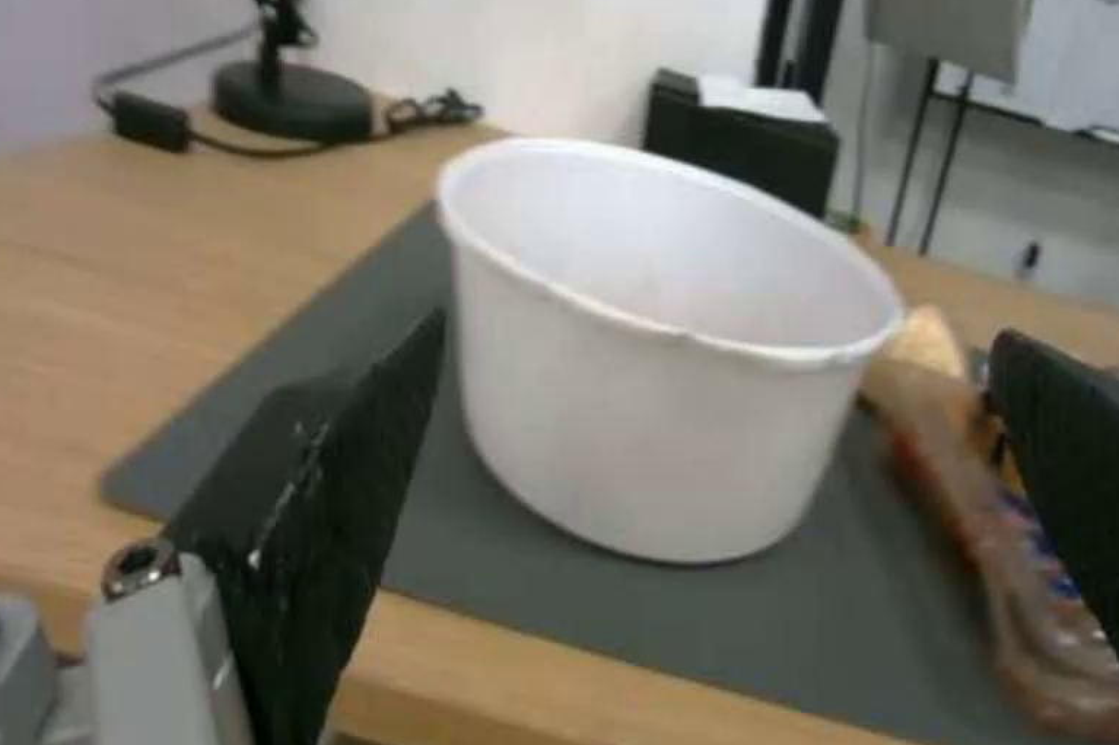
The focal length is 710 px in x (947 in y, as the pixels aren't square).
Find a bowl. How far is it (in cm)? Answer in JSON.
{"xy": [661, 353], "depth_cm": 26.9}
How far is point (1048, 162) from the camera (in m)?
2.936
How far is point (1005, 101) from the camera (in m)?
2.702
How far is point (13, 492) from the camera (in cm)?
27.1
